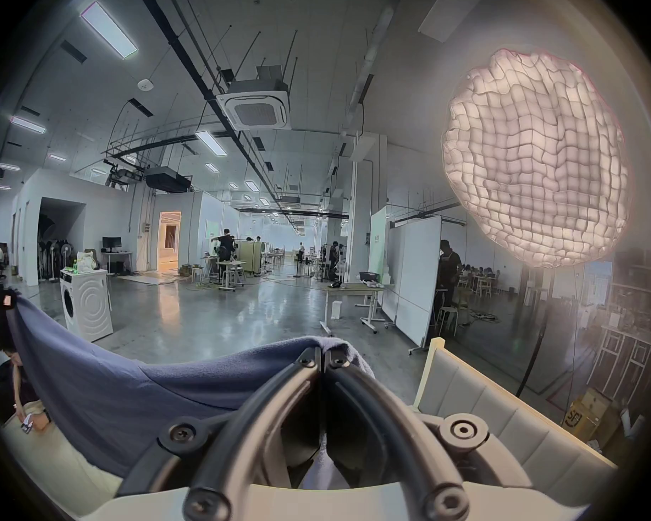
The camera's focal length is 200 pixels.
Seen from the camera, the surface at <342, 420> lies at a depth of 0.067 m.
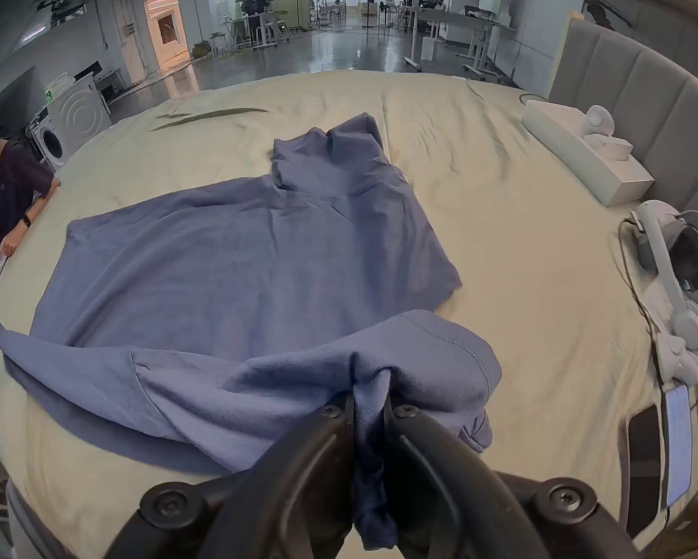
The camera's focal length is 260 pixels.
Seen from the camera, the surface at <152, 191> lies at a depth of 0.356 m.
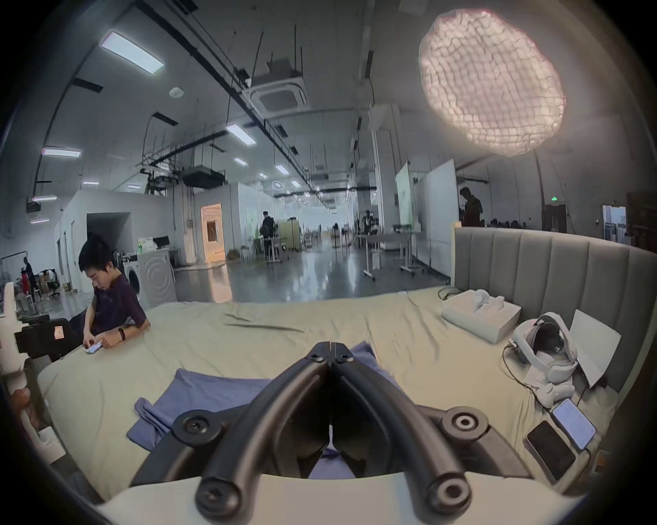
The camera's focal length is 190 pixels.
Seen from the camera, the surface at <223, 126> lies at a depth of 3.837 m.
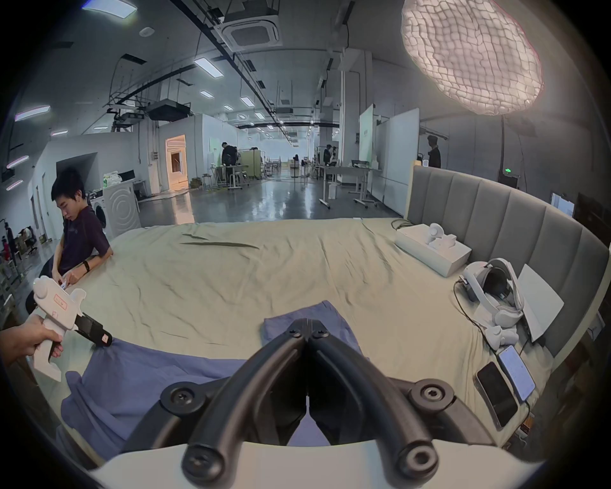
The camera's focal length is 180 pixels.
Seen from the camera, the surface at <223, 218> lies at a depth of 2.719 m.
